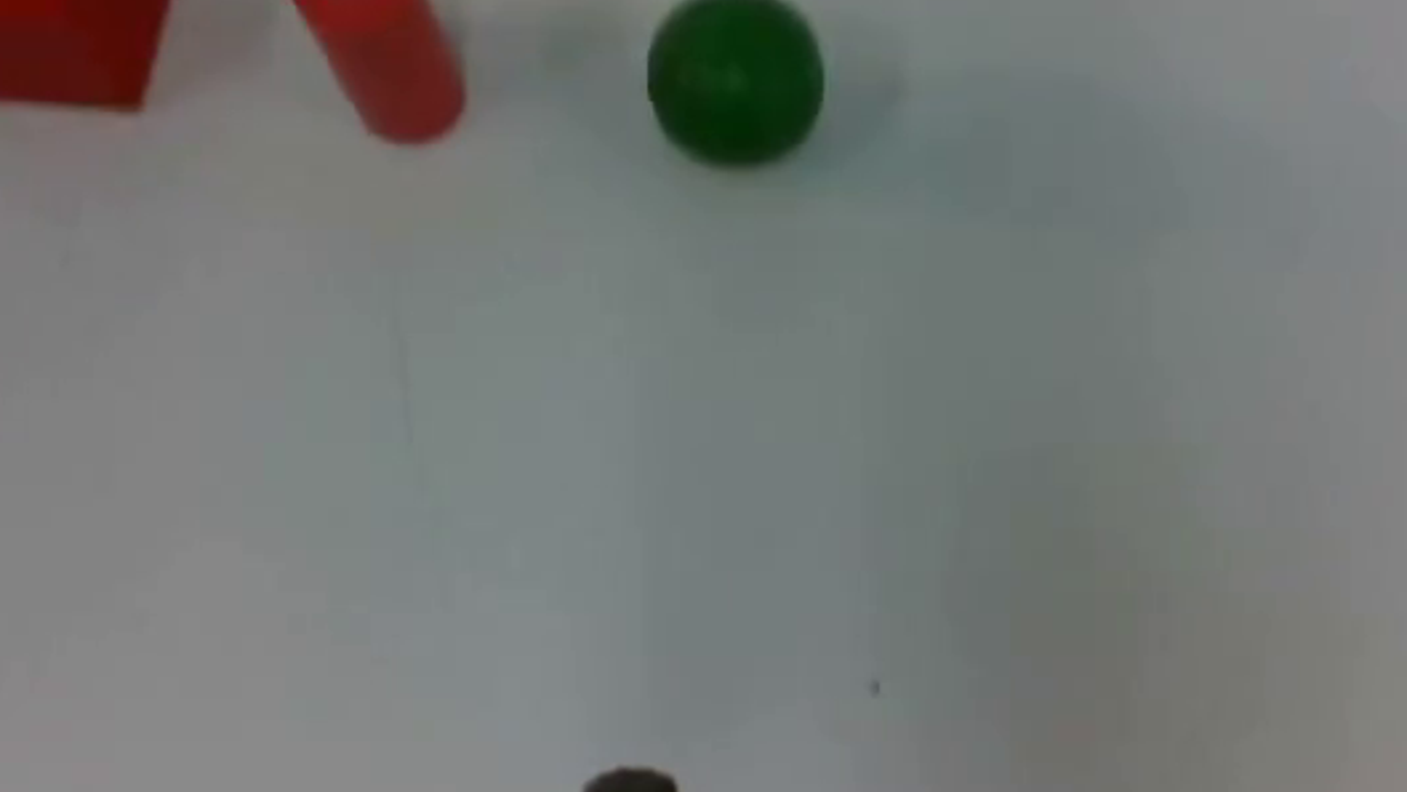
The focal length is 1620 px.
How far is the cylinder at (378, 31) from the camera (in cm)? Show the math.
Physical size ≈ 2.7 cm
Edge pixels: (328, 57), (431, 6)
Size in the image = √((431 - 328)² + (57 - 6)²) = 115 px
Distance from the camera = focal length × physical size / size in the image = 1620 × 2.7 / 115 = 38.0 cm
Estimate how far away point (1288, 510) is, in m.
0.38
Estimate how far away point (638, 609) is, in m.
0.38
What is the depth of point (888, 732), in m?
0.37
